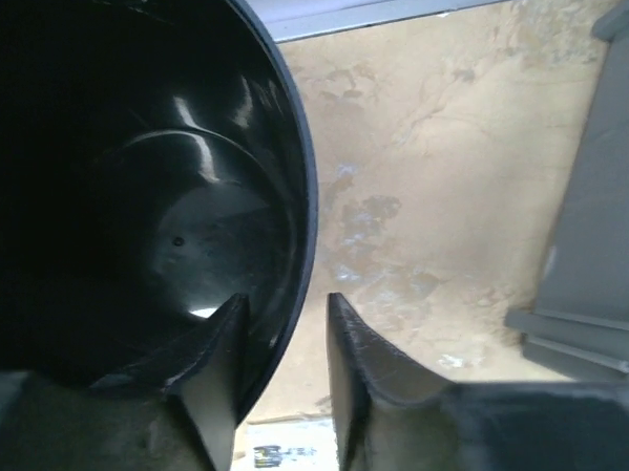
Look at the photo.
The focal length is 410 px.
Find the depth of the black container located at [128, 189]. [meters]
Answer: Approximately 0.225 m.
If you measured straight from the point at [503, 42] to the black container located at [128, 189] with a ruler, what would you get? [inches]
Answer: Approximately 15.8 in.
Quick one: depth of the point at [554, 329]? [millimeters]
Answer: Approximately 324 mm.
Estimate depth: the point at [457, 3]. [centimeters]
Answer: Approximately 42.3 cm.
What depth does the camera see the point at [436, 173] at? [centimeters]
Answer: Approximately 40.7 cm.
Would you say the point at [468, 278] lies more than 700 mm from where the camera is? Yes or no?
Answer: No.
